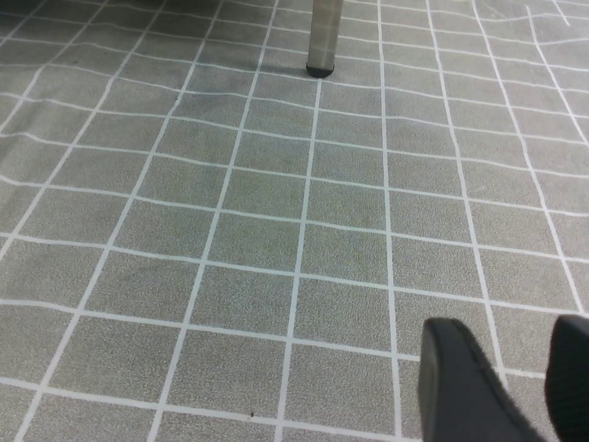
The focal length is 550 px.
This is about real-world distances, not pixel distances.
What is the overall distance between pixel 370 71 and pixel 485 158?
0.403ft

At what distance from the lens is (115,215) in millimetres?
298

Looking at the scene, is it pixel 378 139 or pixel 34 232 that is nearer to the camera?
pixel 34 232

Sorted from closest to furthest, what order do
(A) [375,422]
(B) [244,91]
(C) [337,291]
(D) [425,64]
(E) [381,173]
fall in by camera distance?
(A) [375,422] → (C) [337,291] → (E) [381,173] → (B) [244,91] → (D) [425,64]

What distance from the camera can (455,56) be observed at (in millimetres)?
480

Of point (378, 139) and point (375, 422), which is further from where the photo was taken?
point (378, 139)

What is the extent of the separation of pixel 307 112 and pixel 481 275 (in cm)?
16.8

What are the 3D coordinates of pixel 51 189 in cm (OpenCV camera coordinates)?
(-13.6, -1.8, 30.8)

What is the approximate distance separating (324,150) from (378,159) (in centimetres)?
3.5

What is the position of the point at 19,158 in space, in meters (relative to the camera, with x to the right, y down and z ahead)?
(-0.162, -0.037, 0.325)

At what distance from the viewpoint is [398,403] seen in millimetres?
237

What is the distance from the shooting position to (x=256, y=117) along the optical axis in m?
0.38

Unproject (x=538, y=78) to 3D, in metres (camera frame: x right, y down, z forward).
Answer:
(0.199, -0.116, 0.466)

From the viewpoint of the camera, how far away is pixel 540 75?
47.0 cm

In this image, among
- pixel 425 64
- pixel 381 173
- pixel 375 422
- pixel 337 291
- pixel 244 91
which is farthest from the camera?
pixel 425 64

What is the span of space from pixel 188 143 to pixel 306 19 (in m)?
0.21

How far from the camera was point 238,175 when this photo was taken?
334 mm

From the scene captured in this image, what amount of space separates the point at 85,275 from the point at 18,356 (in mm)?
49

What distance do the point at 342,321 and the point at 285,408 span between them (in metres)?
0.05

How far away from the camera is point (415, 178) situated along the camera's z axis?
35.2cm

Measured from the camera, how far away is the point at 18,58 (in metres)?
0.41

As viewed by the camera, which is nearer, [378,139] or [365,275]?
[365,275]

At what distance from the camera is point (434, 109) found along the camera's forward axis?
414 millimetres
